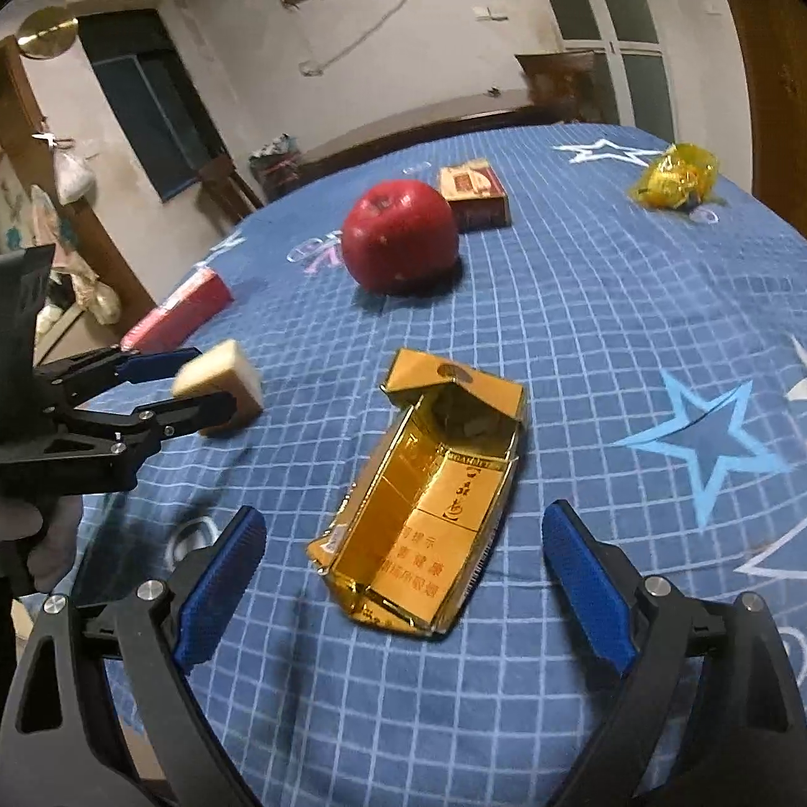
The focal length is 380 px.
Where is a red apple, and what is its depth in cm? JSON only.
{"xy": [400, 233], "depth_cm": 21.1}
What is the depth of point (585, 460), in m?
0.131
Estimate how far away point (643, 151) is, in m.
0.333
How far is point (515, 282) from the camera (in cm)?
21.6
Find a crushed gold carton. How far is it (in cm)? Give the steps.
Pixel: (403, 550)
Endpoints: (362, 468), (496, 529)
Size in the image = √((496 − 362)² + (529 − 468)²) = 147 px
Actual size ≈ 4.9 cm
Depth = focal length × actual size ÷ size in the image = 380 × 4.9 ÷ 147 = 12.7 cm
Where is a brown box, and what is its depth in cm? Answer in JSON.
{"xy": [472, 189], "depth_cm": 27.5}
